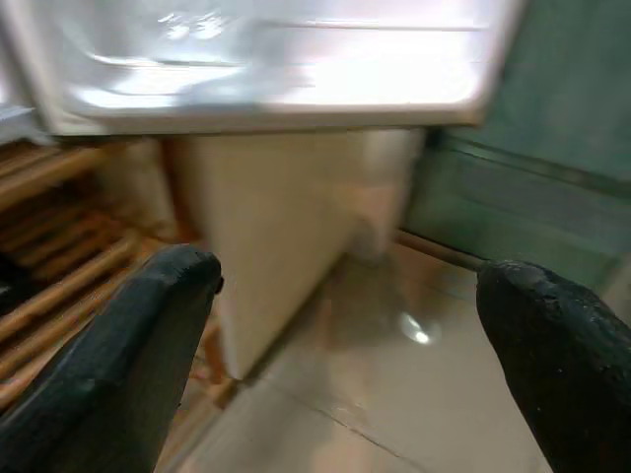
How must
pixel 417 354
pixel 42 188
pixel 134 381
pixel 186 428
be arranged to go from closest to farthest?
pixel 134 381
pixel 42 188
pixel 186 428
pixel 417 354

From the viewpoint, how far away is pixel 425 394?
83.5 centimetres

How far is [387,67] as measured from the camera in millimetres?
320

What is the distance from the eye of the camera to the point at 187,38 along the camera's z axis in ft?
0.974

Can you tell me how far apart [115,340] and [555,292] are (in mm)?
75

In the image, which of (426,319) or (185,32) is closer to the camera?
(185,32)

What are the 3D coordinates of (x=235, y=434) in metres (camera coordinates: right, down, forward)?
(-0.156, 0.397, 0.781)

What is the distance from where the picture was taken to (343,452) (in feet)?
2.530

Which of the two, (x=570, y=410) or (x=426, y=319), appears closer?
(x=570, y=410)

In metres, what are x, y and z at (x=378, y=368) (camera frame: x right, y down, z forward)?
(0.139, 0.297, 0.869)

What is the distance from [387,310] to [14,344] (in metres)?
0.746

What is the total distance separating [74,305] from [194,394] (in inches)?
13.86

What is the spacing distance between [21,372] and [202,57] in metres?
0.354

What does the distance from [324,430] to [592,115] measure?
96.1 centimetres

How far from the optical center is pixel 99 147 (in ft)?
1.188

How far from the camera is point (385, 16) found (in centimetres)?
31.7

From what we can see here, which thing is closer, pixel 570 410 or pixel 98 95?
pixel 570 410

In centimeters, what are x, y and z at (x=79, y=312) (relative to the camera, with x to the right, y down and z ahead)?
(-26.1, 9.0, 44.0)

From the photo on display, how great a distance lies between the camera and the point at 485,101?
34.2 cm

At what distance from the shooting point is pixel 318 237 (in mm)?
835

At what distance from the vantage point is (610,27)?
0.872 meters

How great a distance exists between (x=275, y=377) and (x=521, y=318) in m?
0.838

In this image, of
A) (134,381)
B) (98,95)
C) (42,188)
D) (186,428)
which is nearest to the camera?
(134,381)
